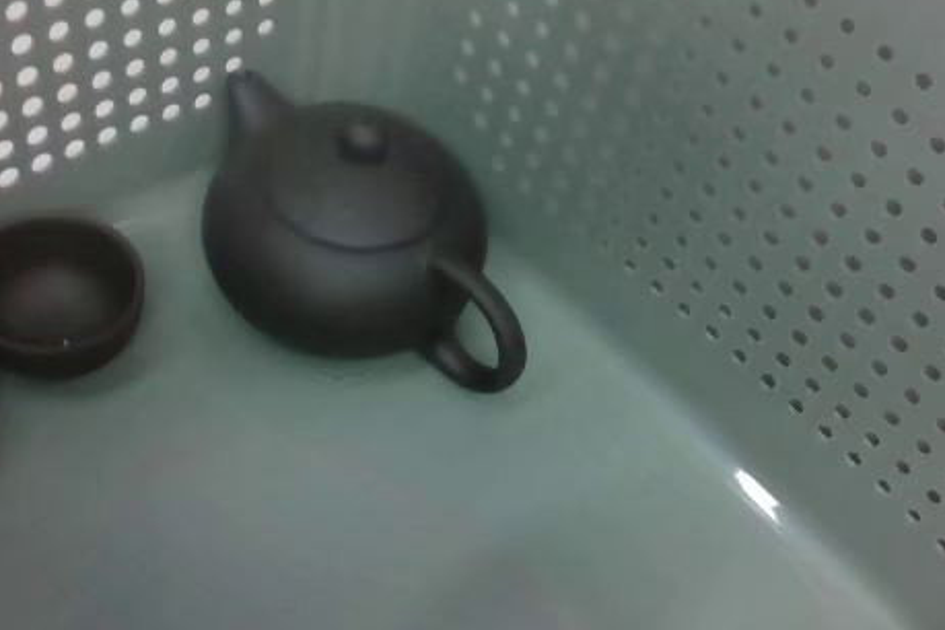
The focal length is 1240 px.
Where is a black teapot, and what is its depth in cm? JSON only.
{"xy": [340, 217], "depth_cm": 33.0}
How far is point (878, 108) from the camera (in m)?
0.28
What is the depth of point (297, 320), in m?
0.34
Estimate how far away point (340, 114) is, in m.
0.35
